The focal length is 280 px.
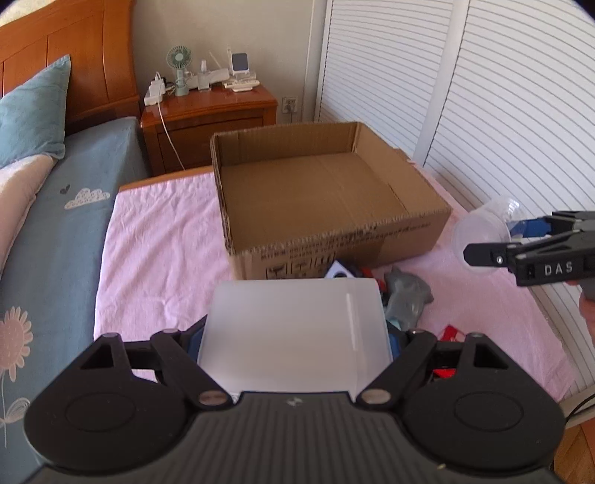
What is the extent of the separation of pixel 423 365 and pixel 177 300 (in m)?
0.260

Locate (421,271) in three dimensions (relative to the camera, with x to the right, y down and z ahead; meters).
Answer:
(0.158, 0.026, 0.318)

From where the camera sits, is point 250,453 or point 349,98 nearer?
point 250,453

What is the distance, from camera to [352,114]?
1040 mm

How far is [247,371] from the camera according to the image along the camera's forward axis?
0.329 feet

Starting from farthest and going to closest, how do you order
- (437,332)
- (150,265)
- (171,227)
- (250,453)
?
(171,227)
(150,265)
(437,332)
(250,453)

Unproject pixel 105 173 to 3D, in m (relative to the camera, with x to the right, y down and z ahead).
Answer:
(-0.486, -0.199, 0.578)

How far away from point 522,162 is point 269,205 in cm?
52.5

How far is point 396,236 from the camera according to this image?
276mm

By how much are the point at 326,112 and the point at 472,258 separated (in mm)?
1255

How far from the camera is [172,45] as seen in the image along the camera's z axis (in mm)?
851

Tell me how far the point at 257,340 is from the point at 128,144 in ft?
2.724

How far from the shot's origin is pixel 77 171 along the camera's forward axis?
57.8cm

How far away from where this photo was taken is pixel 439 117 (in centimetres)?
59.3

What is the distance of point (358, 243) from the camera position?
26.4 cm

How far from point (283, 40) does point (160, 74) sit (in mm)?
579

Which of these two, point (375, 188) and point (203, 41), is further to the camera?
point (203, 41)

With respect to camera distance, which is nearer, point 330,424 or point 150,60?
point 330,424

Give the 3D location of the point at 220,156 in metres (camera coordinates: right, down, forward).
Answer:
(-0.113, -0.144, 0.401)

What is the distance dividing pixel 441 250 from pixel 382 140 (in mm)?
186

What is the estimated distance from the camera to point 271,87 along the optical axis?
118.6cm

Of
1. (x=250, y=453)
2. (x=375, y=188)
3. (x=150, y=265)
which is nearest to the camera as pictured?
(x=250, y=453)

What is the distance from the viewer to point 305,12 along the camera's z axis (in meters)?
0.927
